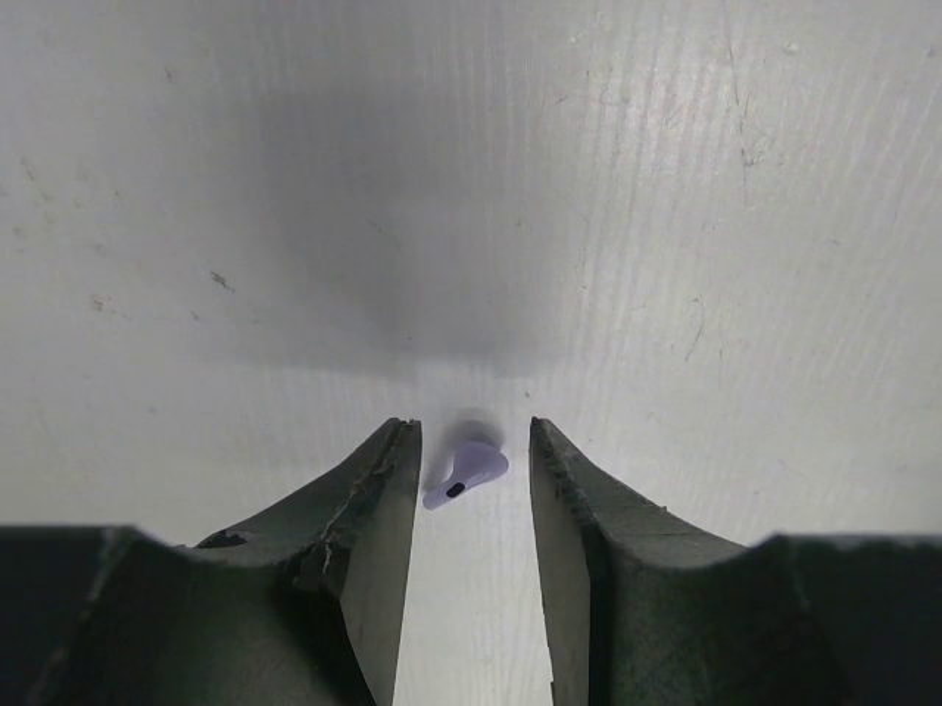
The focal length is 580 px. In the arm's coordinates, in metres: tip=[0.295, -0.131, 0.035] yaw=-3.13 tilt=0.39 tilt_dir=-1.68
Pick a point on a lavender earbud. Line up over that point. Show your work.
Lavender earbud: at (464, 471)
Spot straight below the gripper: (469, 389)
Offset right in the picture ~ -0.001 m
Offset up in the picture ~ -0.021 m
Picture right, in the arm's axes = (cos(yaw), sin(yaw)) = (cos(-3.13), sin(-3.13)) = (-1.000, -0.012)
Picture up, in the arm's axes = (-sin(yaw), cos(yaw)) = (0.012, -1.000)
Move = offset right * picture right + offset up * picture up = -0.001 * (-1.000, -0.012) + (-0.021) * (0.012, -1.000) = (0.001, 0.021) m
Goal = tip + move = (0.295, -0.131) + (0.001, 0.021) = (0.296, -0.110) m
Length of the move = sqrt(0.001**2 + 0.021**2) = 0.021 m
Lined up already (within 0.02 m)? 0.021 >= 0.02, so no
